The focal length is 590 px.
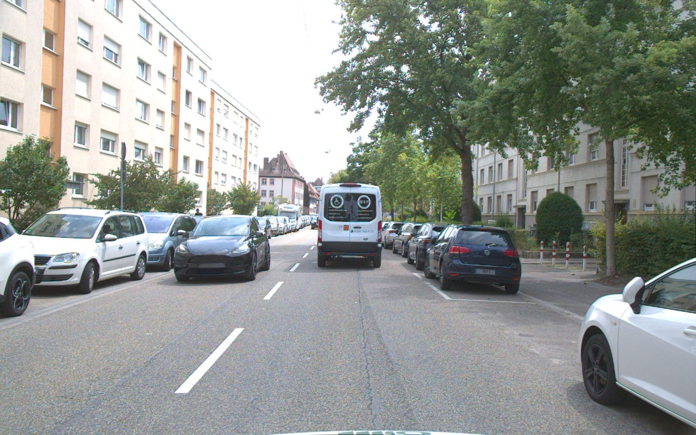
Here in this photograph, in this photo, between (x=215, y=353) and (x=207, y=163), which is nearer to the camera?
(x=215, y=353)

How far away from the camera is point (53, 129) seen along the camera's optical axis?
31.2 meters

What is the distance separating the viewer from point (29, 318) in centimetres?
927

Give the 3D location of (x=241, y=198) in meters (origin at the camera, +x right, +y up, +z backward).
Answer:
(-13.66, 1.83, -71.52)

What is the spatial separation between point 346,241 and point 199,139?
4215 cm

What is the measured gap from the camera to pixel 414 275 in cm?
1631

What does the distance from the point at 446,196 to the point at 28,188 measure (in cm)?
2751

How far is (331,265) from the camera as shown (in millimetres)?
18743

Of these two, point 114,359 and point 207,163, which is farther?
point 207,163

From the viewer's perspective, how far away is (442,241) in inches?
561

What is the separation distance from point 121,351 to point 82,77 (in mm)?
30913

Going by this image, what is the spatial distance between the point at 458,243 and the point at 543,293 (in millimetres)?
2310

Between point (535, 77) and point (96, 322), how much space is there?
12944 mm

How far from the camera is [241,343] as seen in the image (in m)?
7.33

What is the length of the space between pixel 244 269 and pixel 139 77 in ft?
101

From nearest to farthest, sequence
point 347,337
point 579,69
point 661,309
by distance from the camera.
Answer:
point 661,309
point 347,337
point 579,69

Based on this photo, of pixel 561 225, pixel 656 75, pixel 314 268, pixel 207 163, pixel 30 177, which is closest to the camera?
pixel 656 75

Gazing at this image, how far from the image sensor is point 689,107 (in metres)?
14.2

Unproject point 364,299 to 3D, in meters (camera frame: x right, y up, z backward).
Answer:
(0.20, -1.55, -11.18)

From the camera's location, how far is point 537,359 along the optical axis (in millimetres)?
6791

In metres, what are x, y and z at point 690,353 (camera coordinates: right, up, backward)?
(2.31, -0.91, -4.02)

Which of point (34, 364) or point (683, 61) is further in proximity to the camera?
point (683, 61)

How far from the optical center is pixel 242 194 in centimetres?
7105
